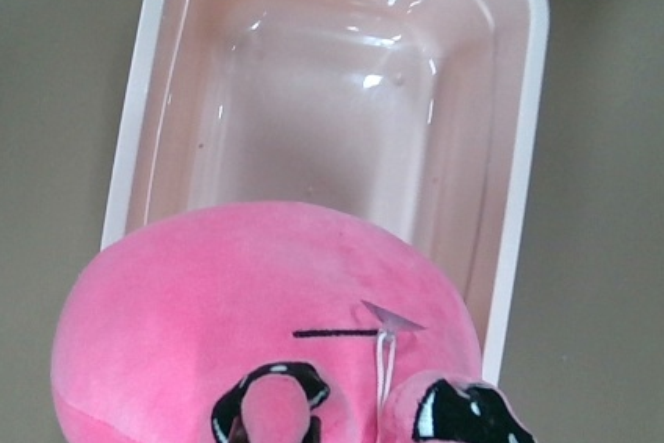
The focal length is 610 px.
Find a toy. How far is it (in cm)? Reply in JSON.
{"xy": [270, 313], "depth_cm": 19.7}
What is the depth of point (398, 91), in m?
0.481
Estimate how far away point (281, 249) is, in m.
0.214
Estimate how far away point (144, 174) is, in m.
0.347
